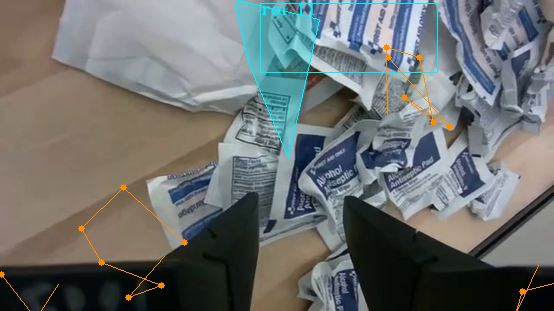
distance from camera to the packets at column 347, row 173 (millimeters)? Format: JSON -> {"result_mm": 136}
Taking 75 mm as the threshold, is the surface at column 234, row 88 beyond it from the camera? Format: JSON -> {"result": true}
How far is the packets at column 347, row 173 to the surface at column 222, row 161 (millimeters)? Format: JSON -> {"result_mm": 60}
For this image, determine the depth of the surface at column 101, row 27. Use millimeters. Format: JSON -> {"result_mm": 88}
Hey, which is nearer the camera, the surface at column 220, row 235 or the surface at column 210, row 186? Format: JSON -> {"result": "surface at column 220, row 235"}
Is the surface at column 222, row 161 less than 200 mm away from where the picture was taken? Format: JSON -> {"result": true}
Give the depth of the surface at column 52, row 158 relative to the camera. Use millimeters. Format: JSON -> {"result_mm": 97}
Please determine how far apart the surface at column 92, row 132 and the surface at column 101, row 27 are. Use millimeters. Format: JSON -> {"result_mm": 36}
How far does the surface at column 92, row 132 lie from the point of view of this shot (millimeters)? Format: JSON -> {"result_mm": 99}
